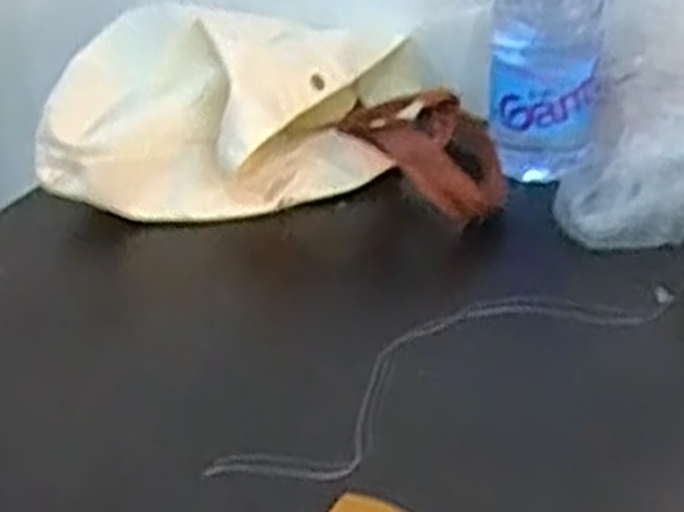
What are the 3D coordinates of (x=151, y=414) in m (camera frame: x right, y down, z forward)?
(-0.105, 0.087, 0.609)

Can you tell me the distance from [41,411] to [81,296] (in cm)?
10.2

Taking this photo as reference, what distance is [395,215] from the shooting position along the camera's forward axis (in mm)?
749

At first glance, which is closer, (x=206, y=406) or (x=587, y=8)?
(x=206, y=406)

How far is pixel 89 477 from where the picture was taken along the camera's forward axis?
569 mm

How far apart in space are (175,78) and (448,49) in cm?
21.8

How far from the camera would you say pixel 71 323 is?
0.650m

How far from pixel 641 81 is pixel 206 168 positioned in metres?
0.287

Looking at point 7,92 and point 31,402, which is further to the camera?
point 7,92

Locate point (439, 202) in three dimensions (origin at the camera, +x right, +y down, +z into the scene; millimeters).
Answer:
(61, -34, 708)

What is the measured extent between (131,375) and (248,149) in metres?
0.156

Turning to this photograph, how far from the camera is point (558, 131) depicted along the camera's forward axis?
0.724 metres

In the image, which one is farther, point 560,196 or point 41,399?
point 560,196

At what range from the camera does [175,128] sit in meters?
0.718

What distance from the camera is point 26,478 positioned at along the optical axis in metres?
0.559

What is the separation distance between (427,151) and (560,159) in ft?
0.310

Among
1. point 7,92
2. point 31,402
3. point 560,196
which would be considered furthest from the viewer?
point 7,92

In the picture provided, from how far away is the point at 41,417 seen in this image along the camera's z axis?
0.590 metres

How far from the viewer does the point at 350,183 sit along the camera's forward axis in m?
0.750

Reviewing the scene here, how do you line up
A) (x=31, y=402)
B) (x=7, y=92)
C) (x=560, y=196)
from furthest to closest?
(x=7, y=92), (x=560, y=196), (x=31, y=402)

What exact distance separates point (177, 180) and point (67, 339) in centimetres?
14.0

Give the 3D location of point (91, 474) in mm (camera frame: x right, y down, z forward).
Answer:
(-129, 112, 570)

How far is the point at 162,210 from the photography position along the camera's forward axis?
724mm
